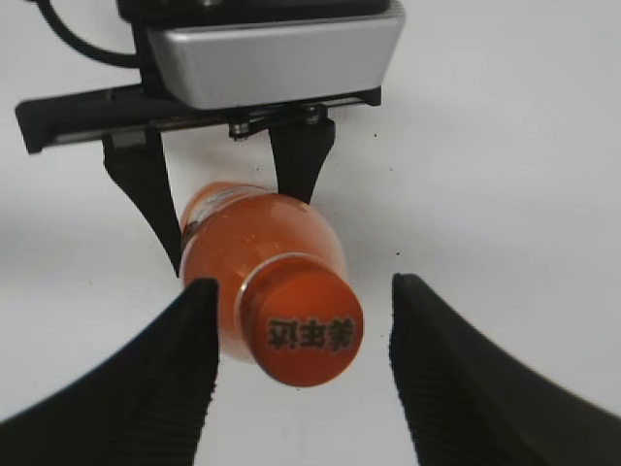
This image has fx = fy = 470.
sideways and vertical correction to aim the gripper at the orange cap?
0.2 centimeters left, then 0.4 centimeters up.
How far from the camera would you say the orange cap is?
About 11.5 centimeters.
